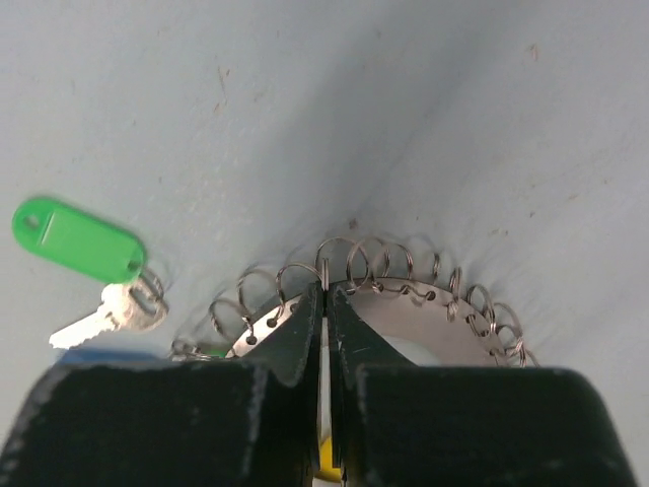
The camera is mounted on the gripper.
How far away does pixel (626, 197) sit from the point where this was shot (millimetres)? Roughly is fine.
155 millimeters

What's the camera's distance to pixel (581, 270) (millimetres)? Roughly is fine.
166 millimeters

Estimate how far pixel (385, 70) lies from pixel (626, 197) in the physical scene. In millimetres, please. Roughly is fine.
108 millimeters

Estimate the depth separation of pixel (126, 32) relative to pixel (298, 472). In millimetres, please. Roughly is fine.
60 millimeters

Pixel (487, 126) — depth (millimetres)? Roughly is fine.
142 millimeters

